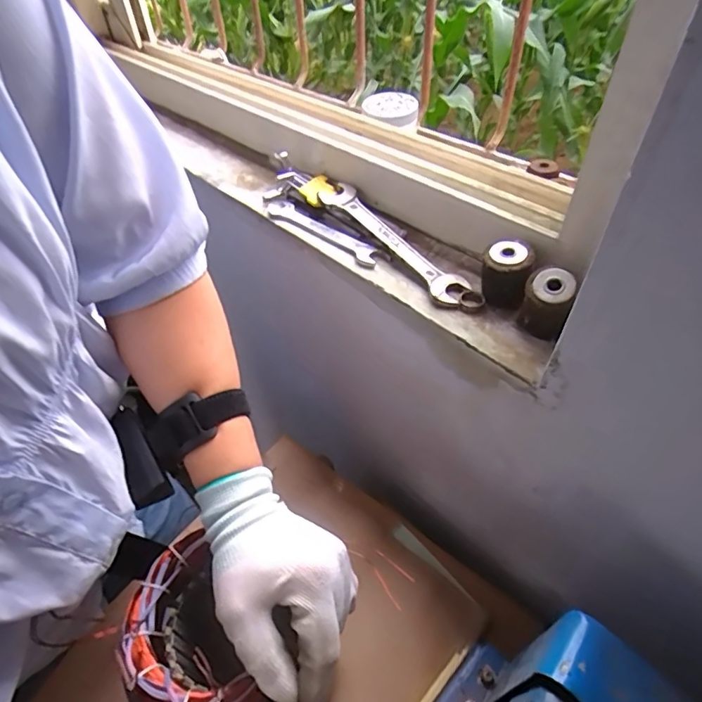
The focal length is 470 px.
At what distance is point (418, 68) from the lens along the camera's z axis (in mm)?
2184

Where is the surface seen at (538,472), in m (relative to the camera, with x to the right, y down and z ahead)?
(0.152, 0.099, 0.385)

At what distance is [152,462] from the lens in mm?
344

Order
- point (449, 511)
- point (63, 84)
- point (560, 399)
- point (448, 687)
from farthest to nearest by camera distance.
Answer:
point (449, 511), point (448, 687), point (560, 399), point (63, 84)

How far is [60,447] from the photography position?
25.1 cm

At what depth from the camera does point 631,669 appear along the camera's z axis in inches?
10.17

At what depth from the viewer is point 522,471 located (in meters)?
0.40

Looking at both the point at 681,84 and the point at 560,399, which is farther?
the point at 560,399

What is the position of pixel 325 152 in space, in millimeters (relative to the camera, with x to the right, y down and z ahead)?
(-28, -216, 515)

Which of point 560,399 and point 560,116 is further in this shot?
point 560,116

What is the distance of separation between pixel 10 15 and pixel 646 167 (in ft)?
0.98

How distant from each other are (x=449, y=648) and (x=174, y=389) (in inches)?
14.72

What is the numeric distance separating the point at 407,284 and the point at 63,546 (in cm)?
31.0

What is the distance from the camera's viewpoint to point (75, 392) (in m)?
0.27

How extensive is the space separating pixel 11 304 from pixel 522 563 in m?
0.48

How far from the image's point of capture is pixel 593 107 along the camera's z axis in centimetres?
214.4

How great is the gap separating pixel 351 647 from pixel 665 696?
302 millimetres

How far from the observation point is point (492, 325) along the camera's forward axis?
38.0cm

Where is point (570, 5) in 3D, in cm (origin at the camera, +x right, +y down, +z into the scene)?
(61.4, -96.3, 132.3)

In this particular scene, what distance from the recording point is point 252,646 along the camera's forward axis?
0.28m

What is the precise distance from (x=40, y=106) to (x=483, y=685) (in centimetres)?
51.1

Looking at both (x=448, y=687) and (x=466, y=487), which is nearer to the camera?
(x=448, y=687)

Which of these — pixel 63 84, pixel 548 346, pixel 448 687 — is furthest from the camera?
pixel 448 687
